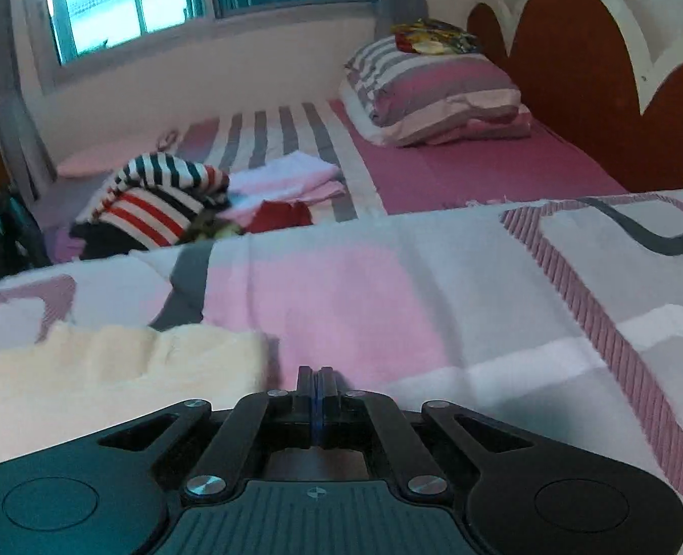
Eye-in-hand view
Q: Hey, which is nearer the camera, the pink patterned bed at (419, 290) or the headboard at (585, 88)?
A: the pink patterned bed
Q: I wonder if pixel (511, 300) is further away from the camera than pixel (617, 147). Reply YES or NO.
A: NO
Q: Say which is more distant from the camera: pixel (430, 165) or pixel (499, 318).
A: pixel (430, 165)
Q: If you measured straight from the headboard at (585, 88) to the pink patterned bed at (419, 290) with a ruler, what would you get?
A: 1080 mm
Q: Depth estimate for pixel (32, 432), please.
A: 133 mm
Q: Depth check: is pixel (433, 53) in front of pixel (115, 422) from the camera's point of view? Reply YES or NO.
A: NO
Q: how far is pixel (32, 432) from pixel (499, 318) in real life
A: 256 mm
